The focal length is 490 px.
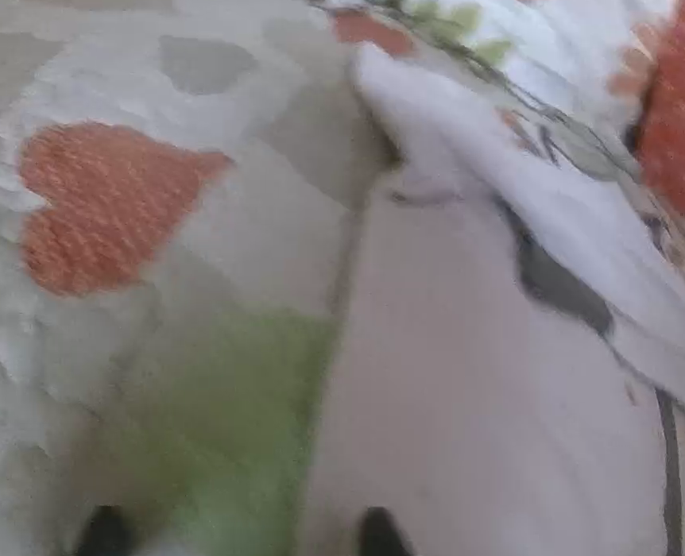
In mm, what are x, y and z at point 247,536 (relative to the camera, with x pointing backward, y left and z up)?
(-117, 24, -69)

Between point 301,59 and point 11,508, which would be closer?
point 11,508

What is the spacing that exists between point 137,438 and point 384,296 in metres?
0.116

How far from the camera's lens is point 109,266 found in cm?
14.6

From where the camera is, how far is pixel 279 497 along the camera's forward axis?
0.127m

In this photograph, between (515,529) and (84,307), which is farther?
(515,529)

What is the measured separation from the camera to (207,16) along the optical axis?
0.963 ft

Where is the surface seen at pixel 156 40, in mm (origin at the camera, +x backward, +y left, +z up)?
(-249, 98, 145)

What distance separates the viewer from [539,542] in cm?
16.3

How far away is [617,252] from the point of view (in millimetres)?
290

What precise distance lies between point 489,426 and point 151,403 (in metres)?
0.129

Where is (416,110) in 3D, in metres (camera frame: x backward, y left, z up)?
(-0.327, -0.055, 0.118)

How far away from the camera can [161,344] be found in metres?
0.138

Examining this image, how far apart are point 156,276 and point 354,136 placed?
163 mm

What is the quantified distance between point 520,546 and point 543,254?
0.178 metres

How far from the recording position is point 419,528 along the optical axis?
143 mm

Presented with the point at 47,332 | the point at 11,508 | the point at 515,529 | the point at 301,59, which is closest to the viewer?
the point at 11,508

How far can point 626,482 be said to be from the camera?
8.19 inches

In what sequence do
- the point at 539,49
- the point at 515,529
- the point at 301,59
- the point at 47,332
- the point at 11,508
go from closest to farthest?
1. the point at 11,508
2. the point at 47,332
3. the point at 515,529
4. the point at 301,59
5. the point at 539,49

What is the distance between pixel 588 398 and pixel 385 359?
0.126 m

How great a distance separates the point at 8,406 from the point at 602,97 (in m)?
0.589

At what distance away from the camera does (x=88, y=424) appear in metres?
0.114

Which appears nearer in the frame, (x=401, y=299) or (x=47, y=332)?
(x=47, y=332)
